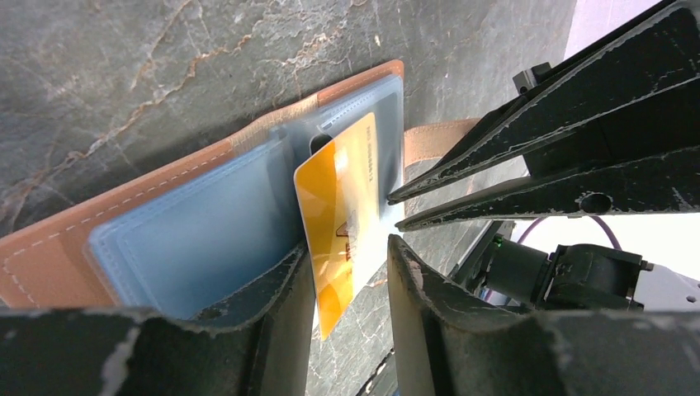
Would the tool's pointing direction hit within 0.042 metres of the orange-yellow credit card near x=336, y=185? Yes.
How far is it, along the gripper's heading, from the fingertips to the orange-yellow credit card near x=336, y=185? 0.9 centimetres.
